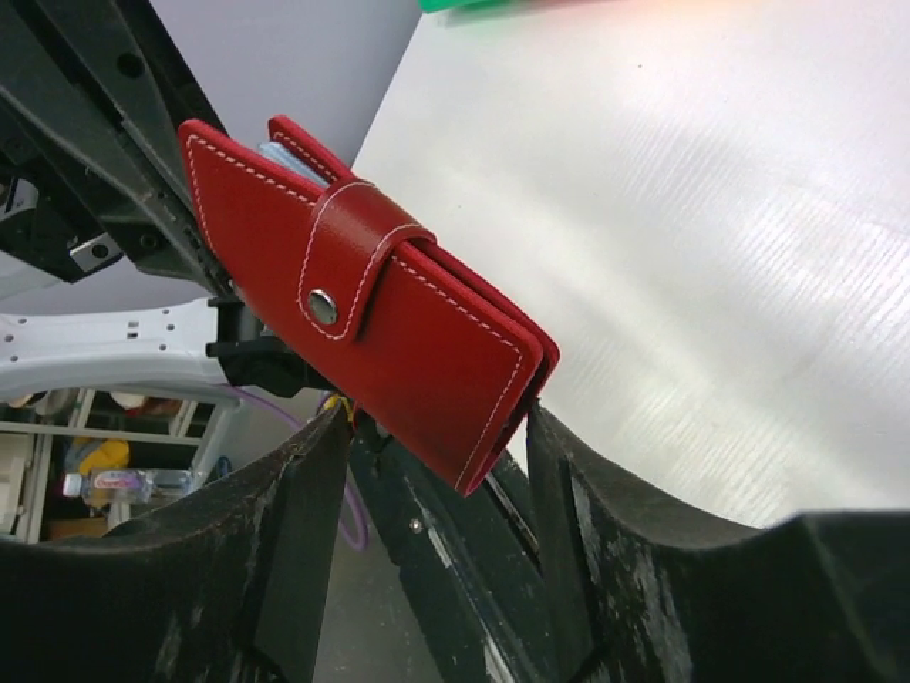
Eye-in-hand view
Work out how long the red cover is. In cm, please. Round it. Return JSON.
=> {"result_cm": 11}
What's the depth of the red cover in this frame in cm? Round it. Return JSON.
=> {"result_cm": 13}
